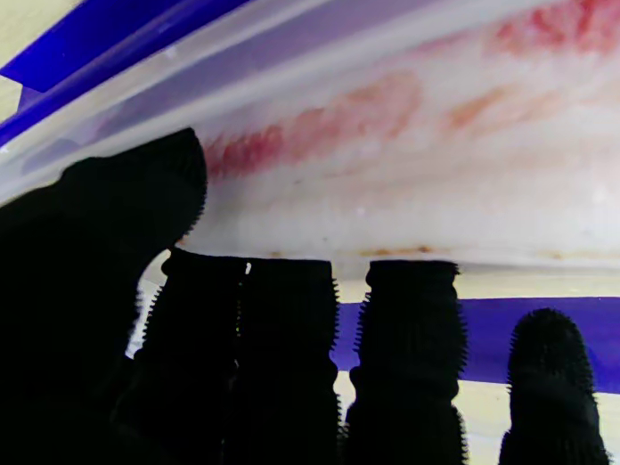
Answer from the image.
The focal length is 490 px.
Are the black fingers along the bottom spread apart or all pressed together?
Partly spread, with gaps between some
Of point x=571, y=88 and point x=36, y=10, which has the smaller depth?
Point x=571, y=88
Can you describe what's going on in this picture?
A black hand with ridged fingers is at the edge of a pale, glossy item with pink and reddish streaks, which looks like fatty meat in clear plastic. Bright blue-purple strips and a pale yellowish surface show behind it.
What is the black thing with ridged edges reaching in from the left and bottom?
A black robotic or gloved hand
